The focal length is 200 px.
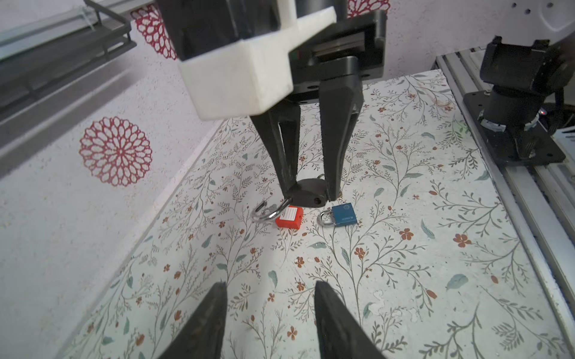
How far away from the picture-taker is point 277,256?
35.7cm

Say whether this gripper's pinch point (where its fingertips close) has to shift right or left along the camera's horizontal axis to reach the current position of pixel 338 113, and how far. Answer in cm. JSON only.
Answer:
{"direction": "right", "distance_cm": 4.1}

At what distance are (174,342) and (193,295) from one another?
0.361m

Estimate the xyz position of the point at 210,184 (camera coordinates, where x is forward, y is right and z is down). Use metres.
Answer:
(0.578, -0.172, 0.017)

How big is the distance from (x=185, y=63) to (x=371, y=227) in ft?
1.139

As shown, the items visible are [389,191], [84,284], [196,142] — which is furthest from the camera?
[196,142]

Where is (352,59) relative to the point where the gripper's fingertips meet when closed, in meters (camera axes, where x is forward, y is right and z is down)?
(0.015, 0.046, -0.111)

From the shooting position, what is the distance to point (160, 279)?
418 millimetres

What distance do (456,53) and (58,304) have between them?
112.9cm

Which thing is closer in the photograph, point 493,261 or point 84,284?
point 493,261

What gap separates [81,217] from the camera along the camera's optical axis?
0.464m

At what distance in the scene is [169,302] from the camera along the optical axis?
37.6cm

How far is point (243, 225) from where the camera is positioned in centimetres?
43.3

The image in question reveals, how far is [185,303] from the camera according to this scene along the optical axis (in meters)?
0.363

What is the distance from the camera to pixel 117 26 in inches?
17.81

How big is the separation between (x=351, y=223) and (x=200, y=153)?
55.7cm

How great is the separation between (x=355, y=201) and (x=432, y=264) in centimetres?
13.7

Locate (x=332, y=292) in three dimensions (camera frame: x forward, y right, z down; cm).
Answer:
(8.4, 2.6, 4.5)

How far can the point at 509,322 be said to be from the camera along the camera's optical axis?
8.41 inches

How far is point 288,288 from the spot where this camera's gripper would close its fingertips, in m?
0.250

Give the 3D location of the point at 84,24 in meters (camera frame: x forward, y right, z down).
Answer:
(0.444, -0.410, -0.319)

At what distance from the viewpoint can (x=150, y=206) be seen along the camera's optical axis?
60.4cm

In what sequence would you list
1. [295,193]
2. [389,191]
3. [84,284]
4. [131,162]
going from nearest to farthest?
[295,193] → [389,191] → [84,284] → [131,162]

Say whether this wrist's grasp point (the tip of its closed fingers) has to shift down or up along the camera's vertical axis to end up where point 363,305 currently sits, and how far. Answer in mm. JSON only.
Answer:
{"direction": "down", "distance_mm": 108}

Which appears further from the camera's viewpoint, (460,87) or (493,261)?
(460,87)

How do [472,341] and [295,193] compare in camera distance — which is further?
[472,341]

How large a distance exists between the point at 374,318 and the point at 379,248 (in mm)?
89
